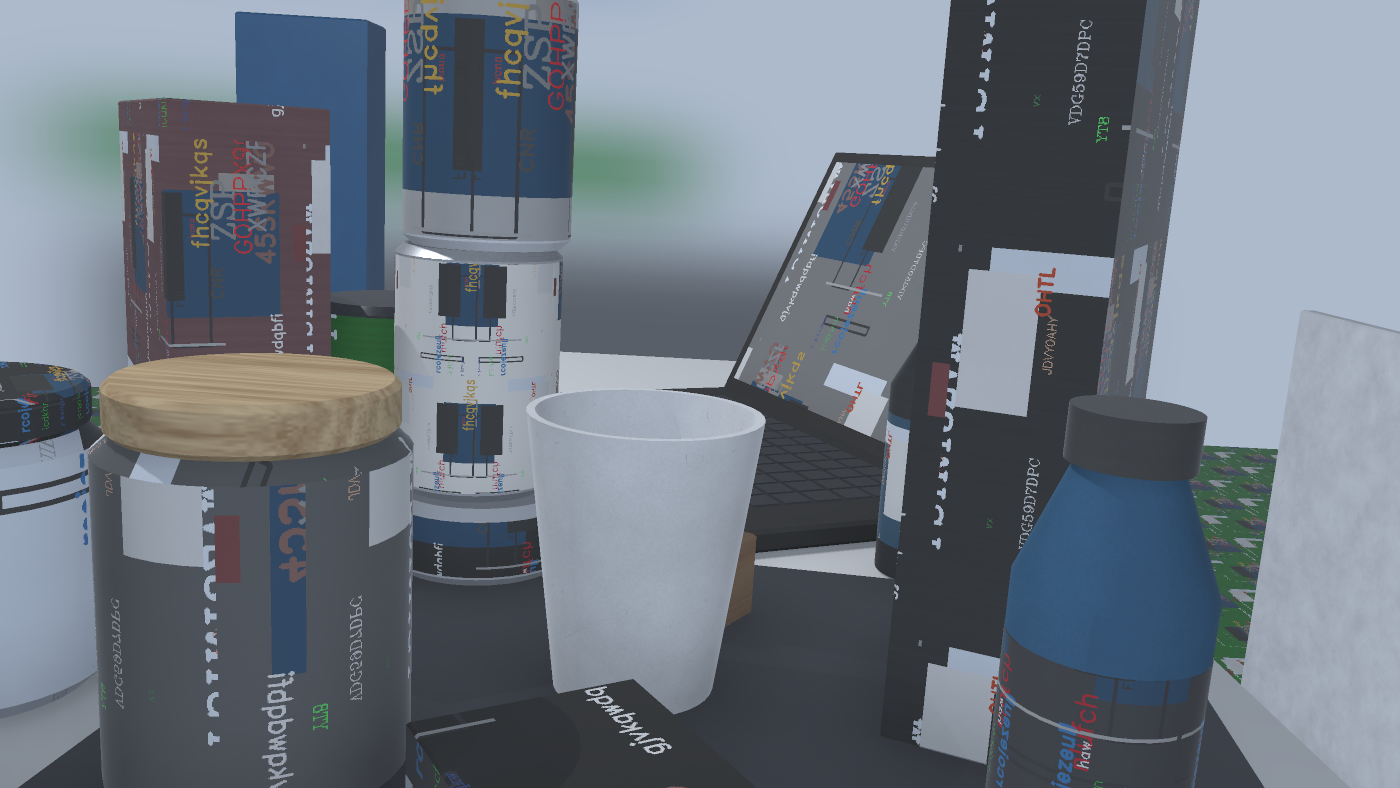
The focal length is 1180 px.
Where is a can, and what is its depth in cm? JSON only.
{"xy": [474, 364], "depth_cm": 50.3}
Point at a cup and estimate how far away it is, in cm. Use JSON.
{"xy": [640, 533], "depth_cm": 38.3}
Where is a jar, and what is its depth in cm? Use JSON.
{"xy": [252, 572], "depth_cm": 30.3}
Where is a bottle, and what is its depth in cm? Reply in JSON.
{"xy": [1111, 611], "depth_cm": 25.9}
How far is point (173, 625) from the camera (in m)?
0.304
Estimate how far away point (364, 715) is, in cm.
33.1
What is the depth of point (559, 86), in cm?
49.8
